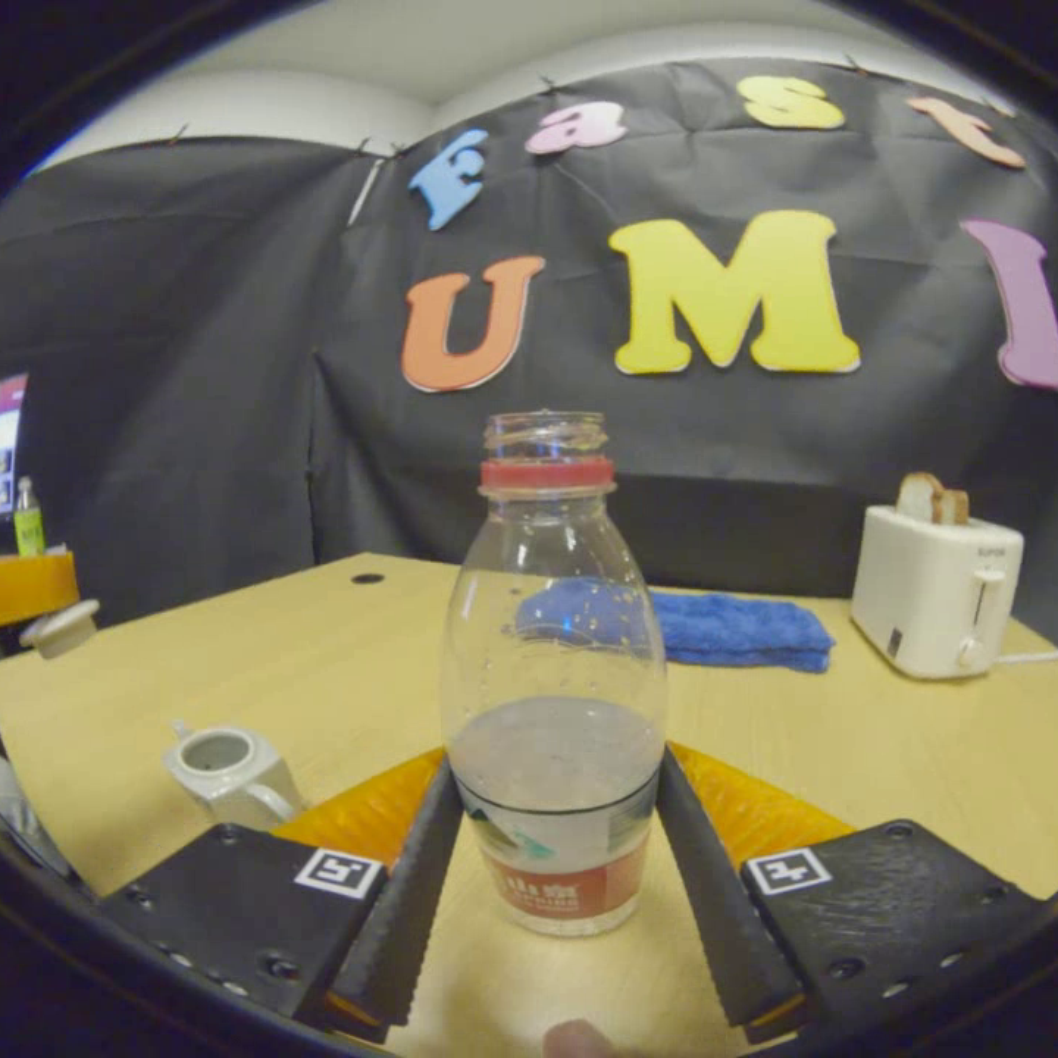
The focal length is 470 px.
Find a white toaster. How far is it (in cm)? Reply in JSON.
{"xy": [935, 582], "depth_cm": 33.3}
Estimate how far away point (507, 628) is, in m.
0.101
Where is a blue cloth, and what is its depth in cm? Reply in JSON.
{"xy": [726, 629], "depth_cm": 49.1}
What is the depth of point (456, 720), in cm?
10.8
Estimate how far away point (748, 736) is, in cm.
31.5
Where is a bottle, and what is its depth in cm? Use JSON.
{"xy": [550, 637], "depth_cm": 9.9}
